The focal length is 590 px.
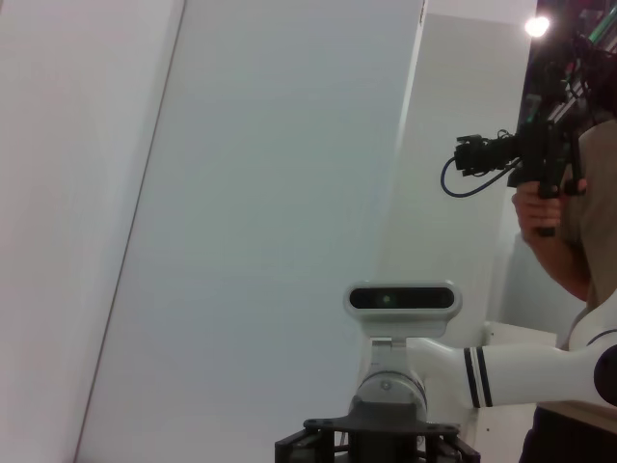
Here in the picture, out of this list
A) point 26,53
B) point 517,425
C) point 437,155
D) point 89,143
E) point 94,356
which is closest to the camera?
point 26,53

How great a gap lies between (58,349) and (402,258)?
1.386m

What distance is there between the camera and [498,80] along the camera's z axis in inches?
79.26

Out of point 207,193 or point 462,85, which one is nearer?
point 207,193

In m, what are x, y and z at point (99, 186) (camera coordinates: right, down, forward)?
(-0.281, -0.067, 0.823)

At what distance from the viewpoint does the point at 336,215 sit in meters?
0.896

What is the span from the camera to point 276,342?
2.853ft

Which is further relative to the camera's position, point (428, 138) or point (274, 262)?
point (428, 138)

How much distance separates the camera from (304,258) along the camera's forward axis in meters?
0.889

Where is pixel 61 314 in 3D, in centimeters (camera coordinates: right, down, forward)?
(-31.6, 10.6, 77.9)

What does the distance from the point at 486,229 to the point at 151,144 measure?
1.331 meters

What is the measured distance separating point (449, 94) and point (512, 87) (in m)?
0.204

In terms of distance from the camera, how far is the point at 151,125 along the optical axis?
3.114 ft

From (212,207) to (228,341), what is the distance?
210 millimetres

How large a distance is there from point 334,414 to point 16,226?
1.595 ft

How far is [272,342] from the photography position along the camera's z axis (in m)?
0.870

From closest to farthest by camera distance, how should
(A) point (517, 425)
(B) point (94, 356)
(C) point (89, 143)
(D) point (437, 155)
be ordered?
(C) point (89, 143) < (B) point (94, 356) < (A) point (517, 425) < (D) point (437, 155)

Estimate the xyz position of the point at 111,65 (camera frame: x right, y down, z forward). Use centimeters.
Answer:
(-25.8, -22.9, 80.1)

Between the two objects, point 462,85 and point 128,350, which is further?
point 462,85

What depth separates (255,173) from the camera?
92.6 cm

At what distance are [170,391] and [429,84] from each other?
60.92 inches

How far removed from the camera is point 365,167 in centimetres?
90.6

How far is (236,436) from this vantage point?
2.795 ft
